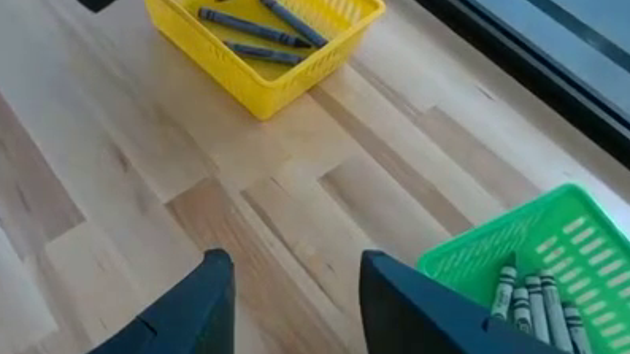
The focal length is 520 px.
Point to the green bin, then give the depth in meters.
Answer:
[597, 272], 0.303 meters

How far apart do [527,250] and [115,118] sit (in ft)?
0.93

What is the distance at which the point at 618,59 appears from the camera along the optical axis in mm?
1744

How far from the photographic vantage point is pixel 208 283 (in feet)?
0.28

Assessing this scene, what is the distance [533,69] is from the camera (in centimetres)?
40.4

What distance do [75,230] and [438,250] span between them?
0.689 feet

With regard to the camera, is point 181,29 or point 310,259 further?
point 181,29

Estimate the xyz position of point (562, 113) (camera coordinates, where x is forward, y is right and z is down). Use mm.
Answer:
(403, 181, -47)

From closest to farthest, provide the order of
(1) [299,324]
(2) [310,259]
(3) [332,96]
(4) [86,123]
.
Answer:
1. (1) [299,324]
2. (2) [310,259]
3. (4) [86,123]
4. (3) [332,96]

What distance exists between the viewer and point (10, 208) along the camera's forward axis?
0.30 metres

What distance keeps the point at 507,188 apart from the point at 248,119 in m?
0.18

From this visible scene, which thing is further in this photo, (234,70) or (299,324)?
(234,70)

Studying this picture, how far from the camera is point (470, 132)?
0.38m

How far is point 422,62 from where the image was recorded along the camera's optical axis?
0.41 m

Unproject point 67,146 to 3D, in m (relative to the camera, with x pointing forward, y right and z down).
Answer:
(0.328, -0.165, -0.020)

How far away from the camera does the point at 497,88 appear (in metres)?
0.41

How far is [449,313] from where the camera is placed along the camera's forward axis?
0.08 metres

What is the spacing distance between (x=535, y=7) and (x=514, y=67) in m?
1.60
